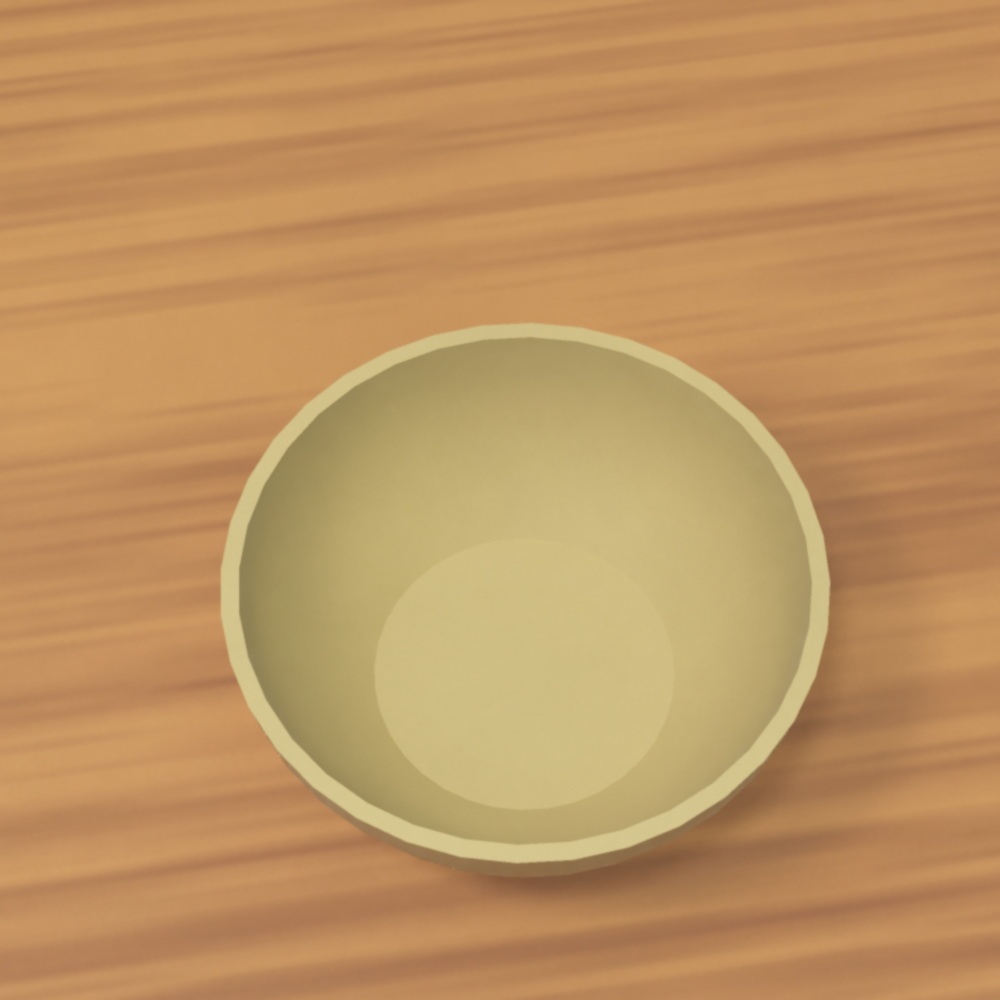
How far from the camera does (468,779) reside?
407 mm

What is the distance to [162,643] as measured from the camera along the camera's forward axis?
16.77 inches

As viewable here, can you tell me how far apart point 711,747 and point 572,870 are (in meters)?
0.044

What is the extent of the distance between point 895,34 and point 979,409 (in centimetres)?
9.7

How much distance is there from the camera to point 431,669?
41.8 cm

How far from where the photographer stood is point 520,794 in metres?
0.406

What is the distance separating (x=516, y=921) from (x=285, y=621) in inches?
2.61

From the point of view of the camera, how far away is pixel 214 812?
1.342 feet

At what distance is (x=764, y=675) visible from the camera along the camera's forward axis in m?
0.398

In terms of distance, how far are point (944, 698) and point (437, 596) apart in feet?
0.311

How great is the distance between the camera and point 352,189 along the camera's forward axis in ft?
1.569

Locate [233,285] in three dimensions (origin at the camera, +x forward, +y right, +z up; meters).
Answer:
(0.466, -0.054, 0.044)

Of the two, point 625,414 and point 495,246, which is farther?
point 495,246

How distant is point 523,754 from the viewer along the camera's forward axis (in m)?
0.410

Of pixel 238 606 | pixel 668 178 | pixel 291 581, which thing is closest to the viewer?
pixel 238 606

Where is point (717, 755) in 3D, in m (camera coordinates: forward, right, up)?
(0.395, 0.038, -0.044)

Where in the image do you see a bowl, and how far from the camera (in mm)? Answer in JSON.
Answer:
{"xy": [525, 598], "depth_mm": 425}

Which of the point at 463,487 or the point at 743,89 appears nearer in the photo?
the point at 463,487
